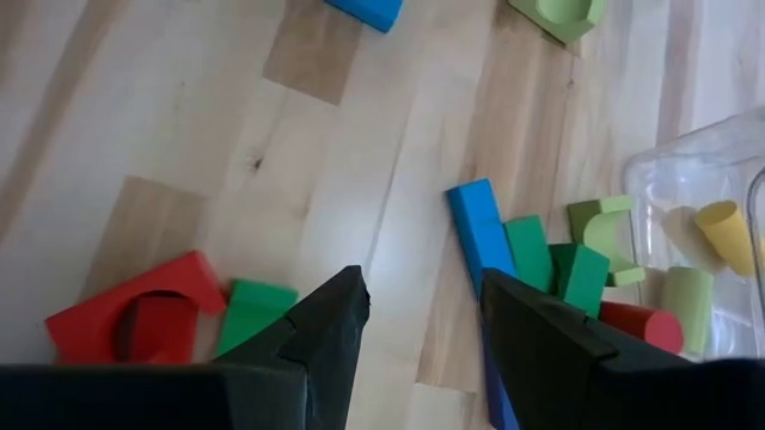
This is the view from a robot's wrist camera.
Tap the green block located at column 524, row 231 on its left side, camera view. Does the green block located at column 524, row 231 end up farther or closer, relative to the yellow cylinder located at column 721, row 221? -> closer
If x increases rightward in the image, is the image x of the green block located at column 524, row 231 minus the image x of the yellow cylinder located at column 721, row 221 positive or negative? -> negative
